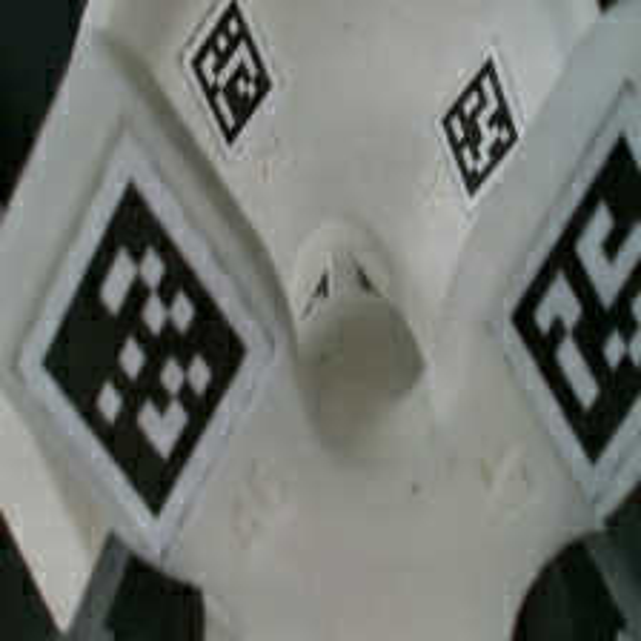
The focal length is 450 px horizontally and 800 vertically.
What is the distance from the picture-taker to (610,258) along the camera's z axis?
6.1 cm

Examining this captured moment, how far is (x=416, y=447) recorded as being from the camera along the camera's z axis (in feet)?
0.219

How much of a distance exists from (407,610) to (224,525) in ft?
0.096

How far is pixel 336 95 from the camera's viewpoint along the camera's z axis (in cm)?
16.2

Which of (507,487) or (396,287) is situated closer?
(507,487)

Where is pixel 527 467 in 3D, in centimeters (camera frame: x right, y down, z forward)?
(3.0, 1.3, 6.7)

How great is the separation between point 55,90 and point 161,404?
0.438ft

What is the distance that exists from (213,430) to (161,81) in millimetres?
117

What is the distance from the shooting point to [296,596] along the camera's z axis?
0.230 feet

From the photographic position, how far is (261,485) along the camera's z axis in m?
0.067

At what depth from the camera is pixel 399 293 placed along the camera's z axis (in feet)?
0.572

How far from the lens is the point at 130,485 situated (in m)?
0.066

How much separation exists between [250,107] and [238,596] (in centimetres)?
11.4

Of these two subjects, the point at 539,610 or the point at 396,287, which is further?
the point at 396,287

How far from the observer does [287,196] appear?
16.7 cm

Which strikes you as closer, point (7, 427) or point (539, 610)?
point (539, 610)

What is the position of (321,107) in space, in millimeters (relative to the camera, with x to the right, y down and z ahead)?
(-1, -42, 162)

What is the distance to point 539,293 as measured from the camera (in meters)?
0.058

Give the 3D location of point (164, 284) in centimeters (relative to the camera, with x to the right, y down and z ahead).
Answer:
(-2.2, -0.2, 6.1)

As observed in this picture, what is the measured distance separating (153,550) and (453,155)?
0.133m
